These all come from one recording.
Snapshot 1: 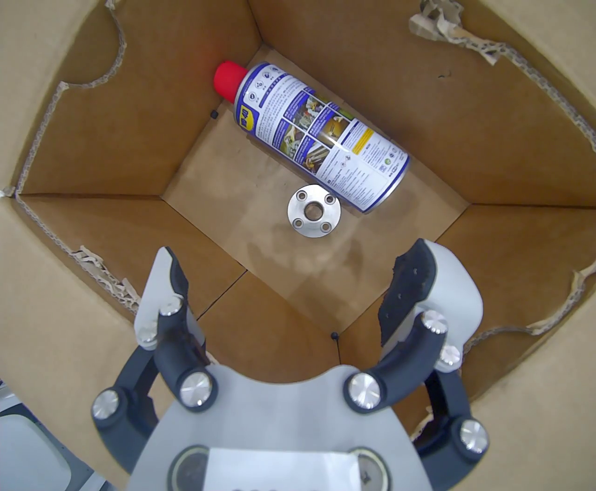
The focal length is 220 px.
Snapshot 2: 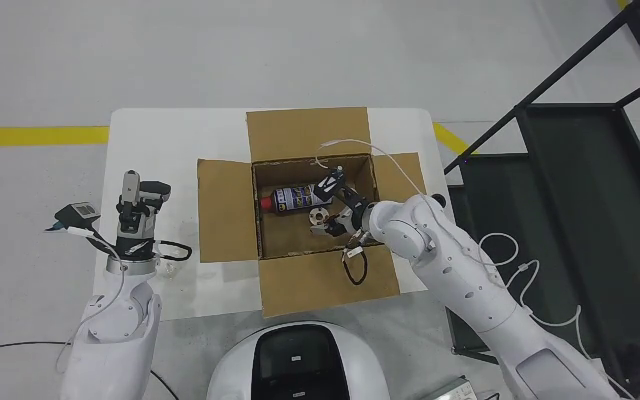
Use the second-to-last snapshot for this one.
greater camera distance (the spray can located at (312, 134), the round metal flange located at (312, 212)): The round metal flange.
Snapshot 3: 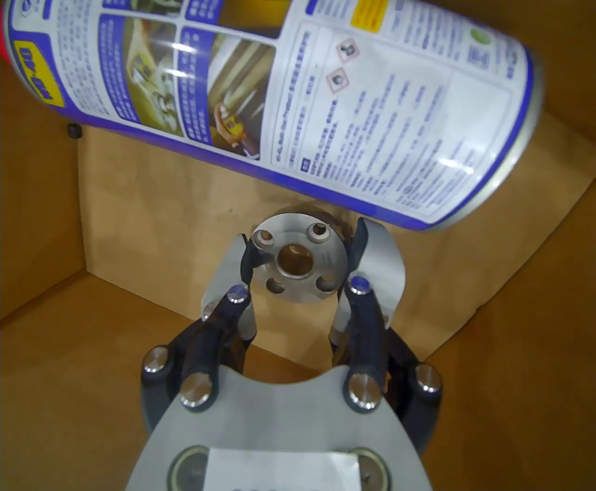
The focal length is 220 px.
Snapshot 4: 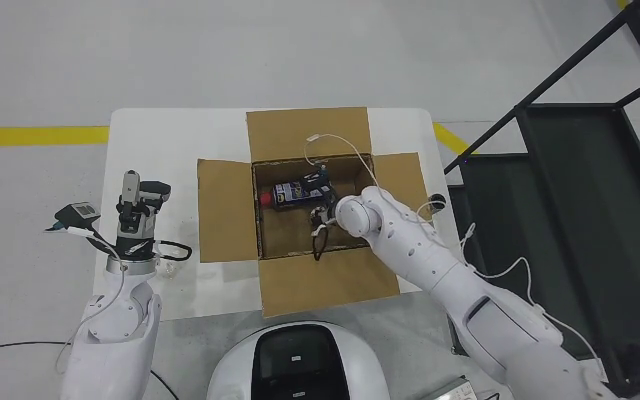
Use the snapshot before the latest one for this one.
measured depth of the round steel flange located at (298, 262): 4.3 in.
